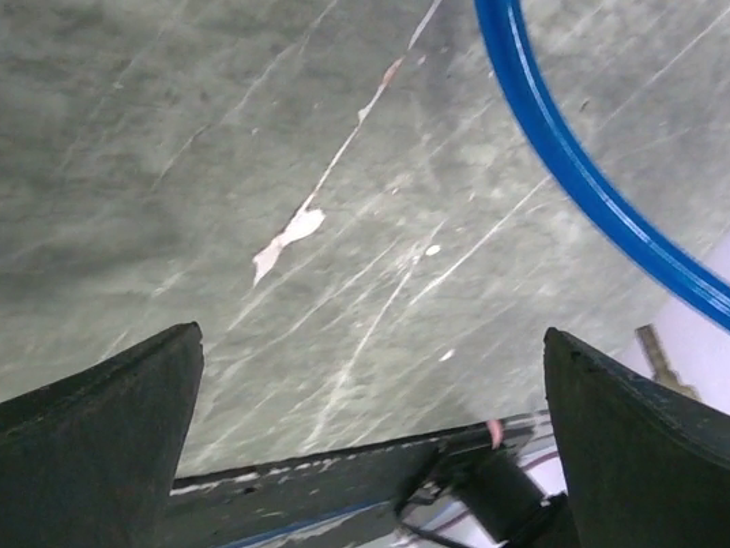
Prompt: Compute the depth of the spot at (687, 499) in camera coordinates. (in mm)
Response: 73 millimetres.

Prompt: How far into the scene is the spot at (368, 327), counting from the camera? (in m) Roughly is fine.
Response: 0.27 metres.

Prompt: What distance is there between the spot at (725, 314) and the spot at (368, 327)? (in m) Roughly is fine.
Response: 0.15 metres.

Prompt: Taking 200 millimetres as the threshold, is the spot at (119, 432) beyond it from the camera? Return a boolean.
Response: False

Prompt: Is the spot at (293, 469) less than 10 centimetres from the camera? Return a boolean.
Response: False

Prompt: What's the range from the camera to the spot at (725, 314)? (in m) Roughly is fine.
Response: 0.16 metres.

